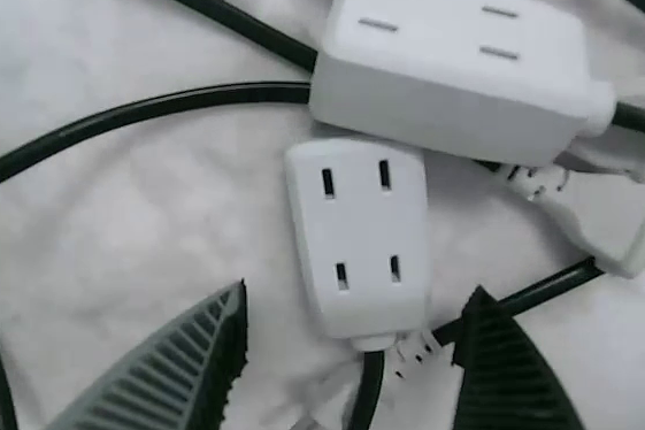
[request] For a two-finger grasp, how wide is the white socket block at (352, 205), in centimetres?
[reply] 2.7
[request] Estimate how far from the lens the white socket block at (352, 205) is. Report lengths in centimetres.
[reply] 10.7
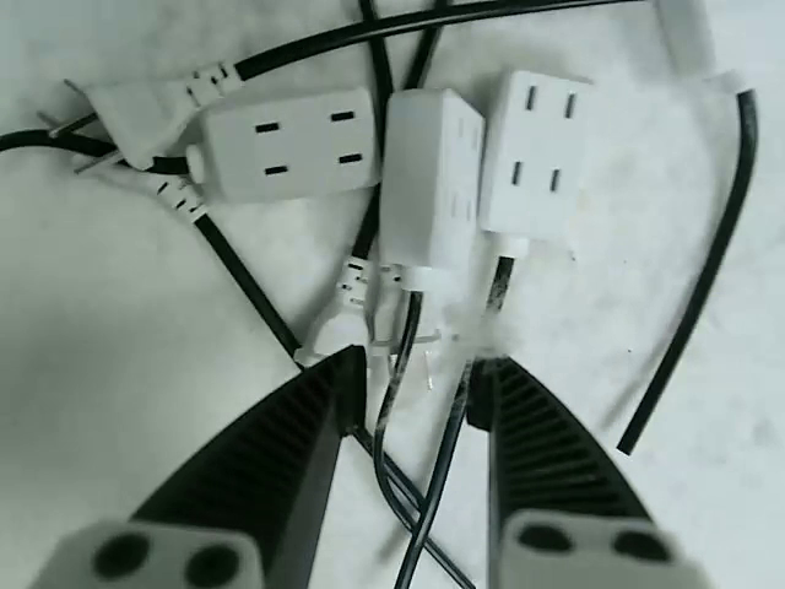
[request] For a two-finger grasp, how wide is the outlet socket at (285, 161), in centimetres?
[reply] 2.8
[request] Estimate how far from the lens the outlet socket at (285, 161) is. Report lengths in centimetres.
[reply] 16.1
